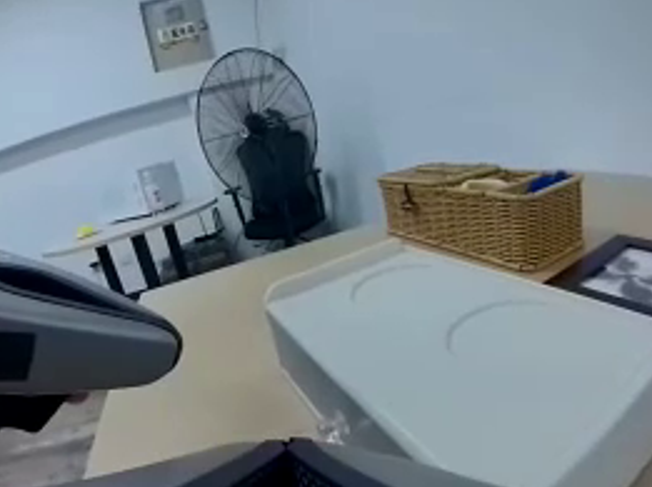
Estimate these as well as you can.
Q: How much is the width of the fan? Tell me briefly.
A: For the fan, the width is 0.64 m.
Q: Compute the depth of the fan in camera coordinates. Tell me briefly.
A: The distance between the lens and the fan is 1.96 m.
Q: What's the end-to-end length of the fan? Tell me briefly.
A: The longest side of the fan is approximately 1.18 m.
